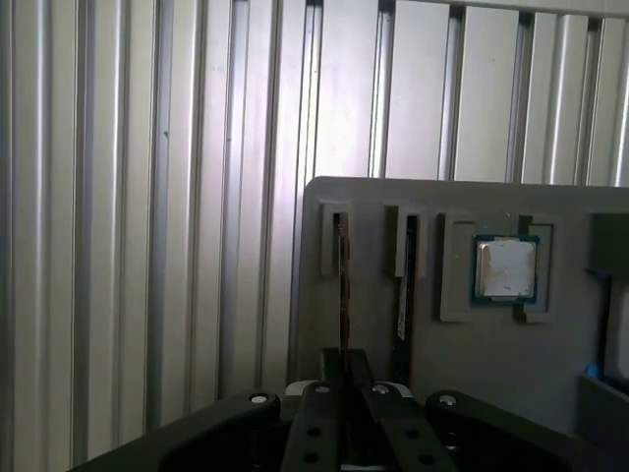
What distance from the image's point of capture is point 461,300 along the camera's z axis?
0.662ft

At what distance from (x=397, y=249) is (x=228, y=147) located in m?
0.104

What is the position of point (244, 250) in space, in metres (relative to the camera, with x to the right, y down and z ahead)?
(-0.039, 0.005, 0.212)

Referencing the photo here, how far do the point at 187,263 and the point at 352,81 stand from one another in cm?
13.3

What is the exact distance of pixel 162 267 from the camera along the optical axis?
211mm

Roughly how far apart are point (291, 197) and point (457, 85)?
110 mm

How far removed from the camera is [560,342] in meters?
0.214

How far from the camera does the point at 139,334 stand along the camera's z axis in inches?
8.35

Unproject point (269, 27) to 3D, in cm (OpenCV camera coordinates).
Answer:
(-2.4, -11.3, 20.4)

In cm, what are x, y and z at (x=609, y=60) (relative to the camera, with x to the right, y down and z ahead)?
(16.3, -10.0, 21.4)

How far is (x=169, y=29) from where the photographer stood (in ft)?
0.666

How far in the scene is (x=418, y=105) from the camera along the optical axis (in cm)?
21.1

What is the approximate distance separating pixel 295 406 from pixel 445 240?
0.399 ft

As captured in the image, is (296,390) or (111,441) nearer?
(296,390)

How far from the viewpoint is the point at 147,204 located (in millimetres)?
208

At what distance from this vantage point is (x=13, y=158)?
0.664 ft

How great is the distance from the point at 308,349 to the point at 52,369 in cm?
14.1

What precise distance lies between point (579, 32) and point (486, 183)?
3.98 inches

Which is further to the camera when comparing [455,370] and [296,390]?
[455,370]

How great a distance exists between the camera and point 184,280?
21.1cm

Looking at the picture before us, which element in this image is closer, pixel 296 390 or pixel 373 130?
pixel 296 390
